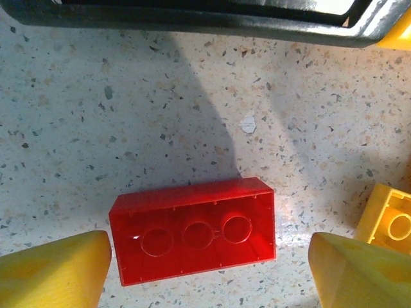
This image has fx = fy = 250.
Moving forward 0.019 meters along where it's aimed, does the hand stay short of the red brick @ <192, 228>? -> no
